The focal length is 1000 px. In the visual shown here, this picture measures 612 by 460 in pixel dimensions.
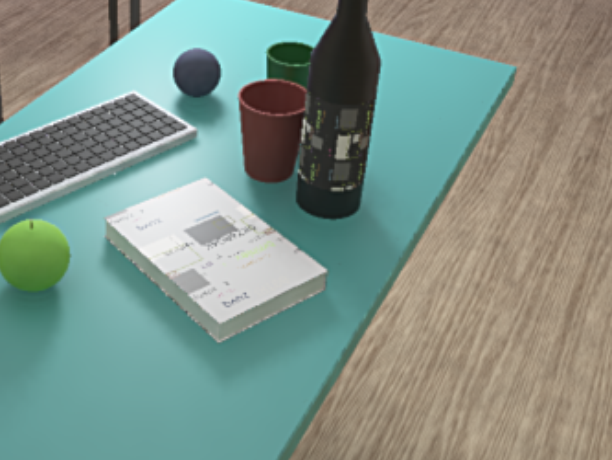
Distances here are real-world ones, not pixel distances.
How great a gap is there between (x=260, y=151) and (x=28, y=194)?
0.274m

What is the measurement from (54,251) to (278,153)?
31.6cm

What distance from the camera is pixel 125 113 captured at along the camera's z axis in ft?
4.202

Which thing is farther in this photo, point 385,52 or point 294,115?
point 385,52

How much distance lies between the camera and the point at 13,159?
116.9 centimetres

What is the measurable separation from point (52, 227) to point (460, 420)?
3.897 feet

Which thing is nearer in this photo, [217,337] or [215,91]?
[217,337]

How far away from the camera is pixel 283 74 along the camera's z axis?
4.088ft

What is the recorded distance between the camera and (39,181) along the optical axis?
1.138m

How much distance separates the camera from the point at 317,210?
1158 millimetres

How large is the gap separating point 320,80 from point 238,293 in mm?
245

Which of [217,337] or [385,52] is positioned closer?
[217,337]

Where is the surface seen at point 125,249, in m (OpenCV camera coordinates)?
(-0.193, 0.021, 1.067)

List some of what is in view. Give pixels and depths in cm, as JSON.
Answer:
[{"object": "bottle", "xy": [340, 102], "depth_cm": 107.1}, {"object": "keyboard", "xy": [65, 155], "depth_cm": 118.6}, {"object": "cup", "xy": [271, 133], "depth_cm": 115.7}, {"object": "ball", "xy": [197, 72], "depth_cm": 131.7}]

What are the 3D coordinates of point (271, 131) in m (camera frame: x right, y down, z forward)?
(-0.040, -0.113, 1.155)

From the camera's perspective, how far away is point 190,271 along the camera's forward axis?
1.022 metres

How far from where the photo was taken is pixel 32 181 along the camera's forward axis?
1.136 meters

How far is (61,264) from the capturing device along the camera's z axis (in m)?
0.987
